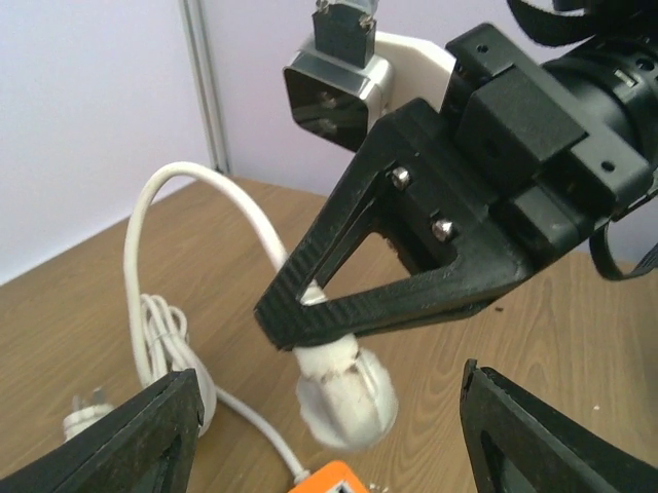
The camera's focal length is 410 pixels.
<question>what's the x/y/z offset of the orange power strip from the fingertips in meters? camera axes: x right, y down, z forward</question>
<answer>(0.004, 0.110, 0.159)</answer>
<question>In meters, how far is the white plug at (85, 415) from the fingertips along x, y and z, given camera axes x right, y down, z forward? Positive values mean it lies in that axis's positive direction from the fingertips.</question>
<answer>(-0.181, 0.089, 0.203)</answer>
